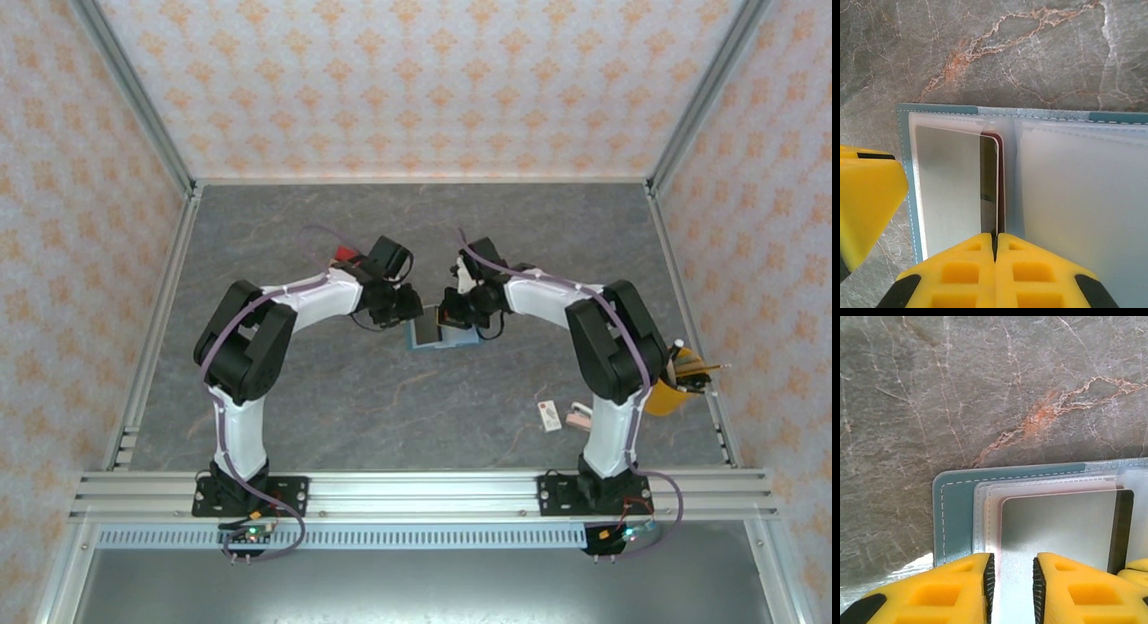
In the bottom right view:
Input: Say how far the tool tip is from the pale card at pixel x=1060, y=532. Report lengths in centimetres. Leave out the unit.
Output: 2.6
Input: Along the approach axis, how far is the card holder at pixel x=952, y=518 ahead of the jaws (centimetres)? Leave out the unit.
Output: 1.0
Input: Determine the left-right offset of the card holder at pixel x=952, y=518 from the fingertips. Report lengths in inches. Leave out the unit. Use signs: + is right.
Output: -0.8
